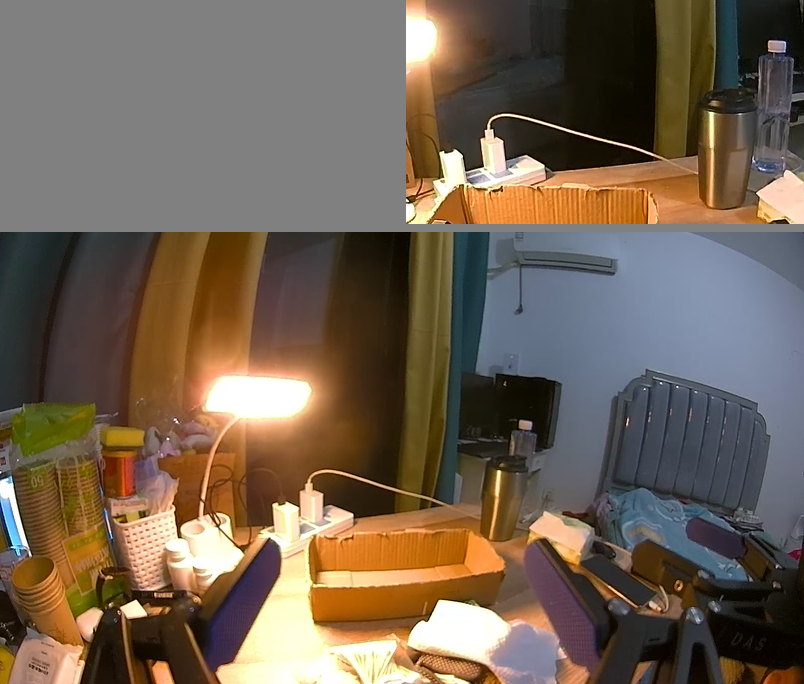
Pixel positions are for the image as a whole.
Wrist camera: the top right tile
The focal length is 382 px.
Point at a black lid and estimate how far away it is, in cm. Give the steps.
Pixel: (728, 100)
Opposite edges: (700, 100), (756, 100)
Apparent span = 756 − 700 = 56 px
Real span ≈ 7.9 cm
Distance from the camera = focal length × real span ÷ apparent span = 382 × 7.9 ÷ 56 = 53.9 cm
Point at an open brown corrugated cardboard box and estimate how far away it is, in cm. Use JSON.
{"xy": [554, 223], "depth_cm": 48.7}
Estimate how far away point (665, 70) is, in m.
1.093
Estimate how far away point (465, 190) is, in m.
0.485
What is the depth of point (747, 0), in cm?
148.8
